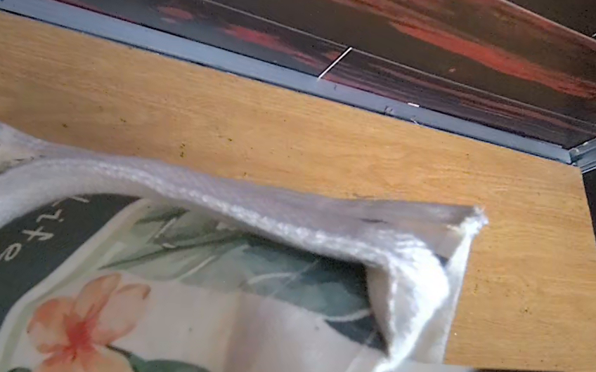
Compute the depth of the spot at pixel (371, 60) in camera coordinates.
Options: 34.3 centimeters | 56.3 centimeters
56.3 centimeters

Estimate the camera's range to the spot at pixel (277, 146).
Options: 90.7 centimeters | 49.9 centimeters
49.9 centimeters

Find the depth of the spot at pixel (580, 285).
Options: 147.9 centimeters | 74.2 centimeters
74.2 centimeters

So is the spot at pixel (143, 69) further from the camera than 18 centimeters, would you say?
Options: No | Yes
Yes

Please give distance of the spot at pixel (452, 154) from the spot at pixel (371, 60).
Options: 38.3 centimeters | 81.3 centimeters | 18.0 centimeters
18.0 centimeters

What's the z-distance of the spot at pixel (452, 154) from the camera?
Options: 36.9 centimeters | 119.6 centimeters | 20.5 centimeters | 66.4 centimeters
66.4 centimeters

